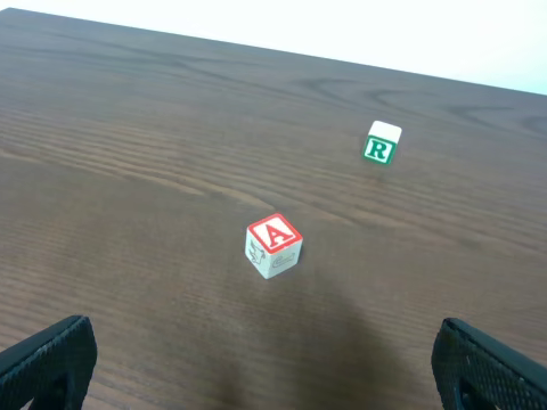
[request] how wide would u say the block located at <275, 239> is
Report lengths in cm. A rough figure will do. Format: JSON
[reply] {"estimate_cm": 4}
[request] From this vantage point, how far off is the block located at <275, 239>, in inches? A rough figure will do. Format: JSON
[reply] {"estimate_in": 10}
